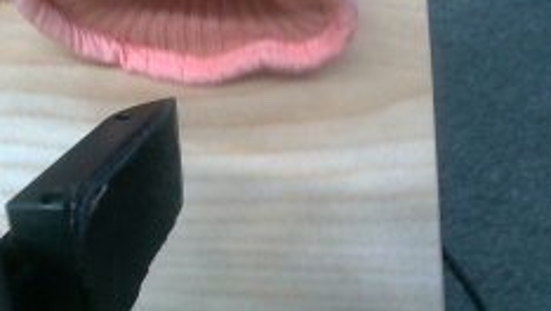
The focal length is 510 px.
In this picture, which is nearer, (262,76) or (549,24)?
(262,76)

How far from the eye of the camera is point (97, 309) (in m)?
0.070

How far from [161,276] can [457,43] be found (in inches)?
38.94

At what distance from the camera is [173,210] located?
0.095 meters

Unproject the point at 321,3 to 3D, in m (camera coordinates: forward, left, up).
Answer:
(0.147, -0.014, 0.045)

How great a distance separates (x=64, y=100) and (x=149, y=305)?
0.244ft

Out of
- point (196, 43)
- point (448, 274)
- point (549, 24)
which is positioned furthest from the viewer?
point (549, 24)

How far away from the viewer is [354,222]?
0.147 m

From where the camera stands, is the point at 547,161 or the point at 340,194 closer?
the point at 340,194

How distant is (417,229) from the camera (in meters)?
0.145

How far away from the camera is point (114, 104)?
170mm

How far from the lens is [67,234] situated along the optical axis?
0.065 m

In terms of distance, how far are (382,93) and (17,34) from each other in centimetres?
13.0

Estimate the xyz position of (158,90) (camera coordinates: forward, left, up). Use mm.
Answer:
(173, 38, 22)

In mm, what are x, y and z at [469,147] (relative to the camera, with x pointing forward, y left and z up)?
(869, -340, 14)

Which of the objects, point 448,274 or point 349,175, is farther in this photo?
point 448,274

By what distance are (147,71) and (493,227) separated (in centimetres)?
74.1

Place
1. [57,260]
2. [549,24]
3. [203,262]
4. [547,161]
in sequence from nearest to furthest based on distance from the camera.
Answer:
[57,260] < [203,262] < [547,161] < [549,24]

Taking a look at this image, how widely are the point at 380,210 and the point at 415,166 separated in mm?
20

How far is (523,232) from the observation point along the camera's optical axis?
2.580 ft

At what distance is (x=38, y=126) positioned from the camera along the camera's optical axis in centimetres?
16.5

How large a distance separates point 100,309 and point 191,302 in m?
0.068

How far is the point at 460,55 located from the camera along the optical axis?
38.78 inches
